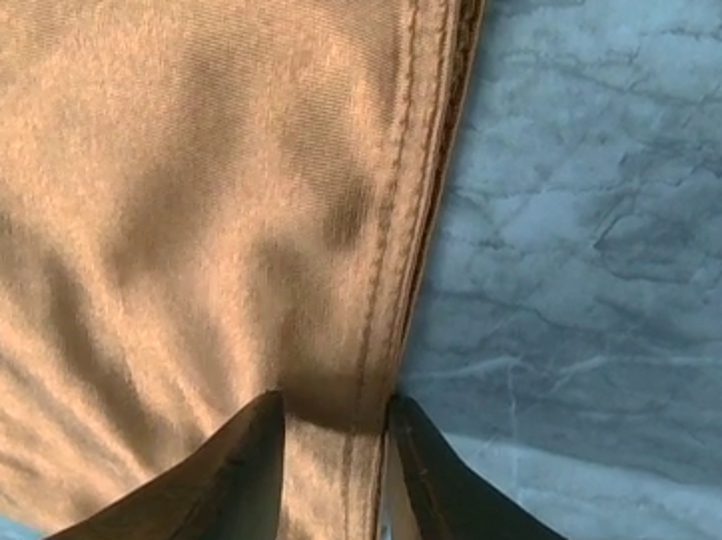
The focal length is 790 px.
Along the viewing direction, how far away is the spot at pixel (126, 323)? Tell me briefly.
About 154 millimetres.
Along the viewing direction, how far away is the spot at pixel (48, 487)? Tell me briefly.
About 203 millimetres.
Along the viewing direction, how far away is the spot at pixel (208, 539)? Tell me briefly.
About 82 millimetres.
Along the viewing direction, how far away is the spot at pixel (346, 491)? Tell me briefly.
About 161 millimetres.
Along the viewing direction, how far away is the spot at pixel (352, 389)? Tell me briefly.
About 143 millimetres.
Along the viewing direction, how far away is the spot at pixel (128, 305)? Tell me briefly.
About 151 millimetres.
need distance the spot at pixel (128, 305) to the spot at pixel (48, 487)
Tell me briefly.
Around 82 millimetres.
